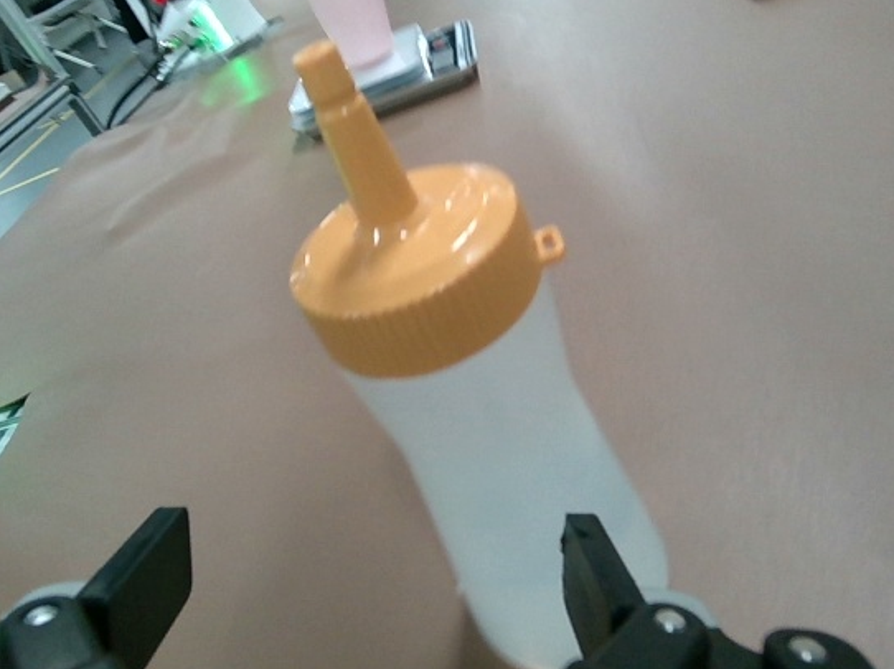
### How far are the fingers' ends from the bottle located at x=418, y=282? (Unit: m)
0.078 metres

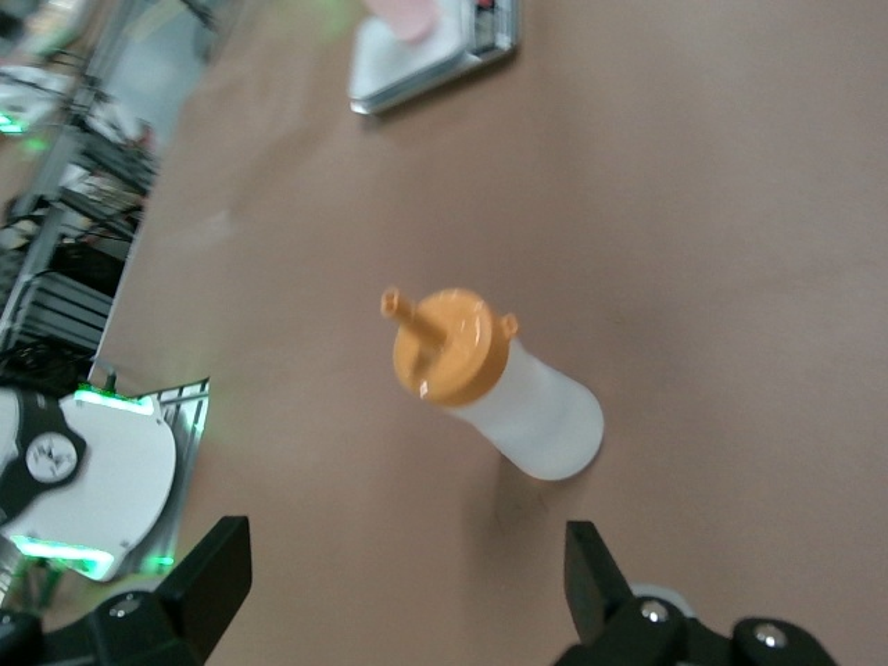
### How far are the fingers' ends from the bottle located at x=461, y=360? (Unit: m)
0.088 metres

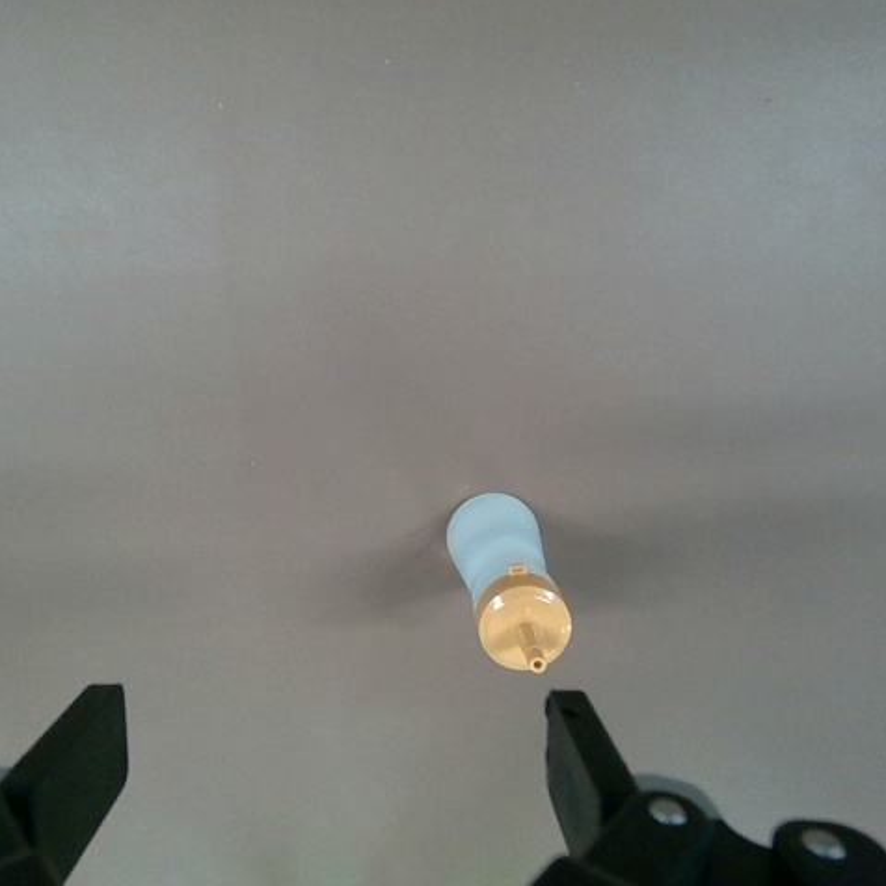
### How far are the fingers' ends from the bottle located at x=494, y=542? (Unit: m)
0.323 metres

